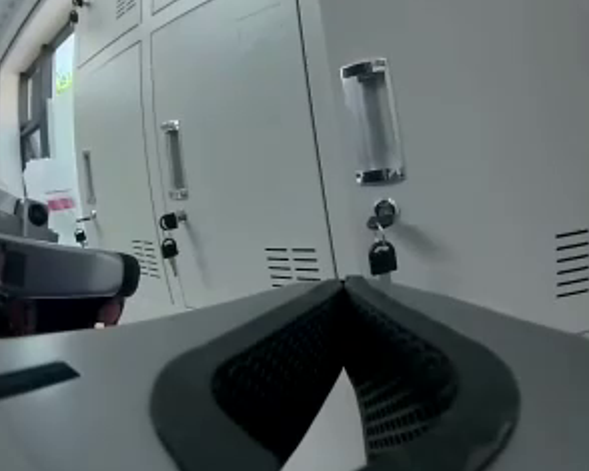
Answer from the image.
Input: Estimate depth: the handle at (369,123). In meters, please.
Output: That's 0.231 m.
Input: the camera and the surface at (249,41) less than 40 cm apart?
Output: yep
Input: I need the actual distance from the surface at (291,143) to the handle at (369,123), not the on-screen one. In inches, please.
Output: Around 3.6 in.
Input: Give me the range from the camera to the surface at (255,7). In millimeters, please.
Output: 269 mm.
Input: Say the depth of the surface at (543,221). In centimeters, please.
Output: Approximately 19.5 cm.
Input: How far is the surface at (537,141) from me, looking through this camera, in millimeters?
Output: 177 mm, roughly.
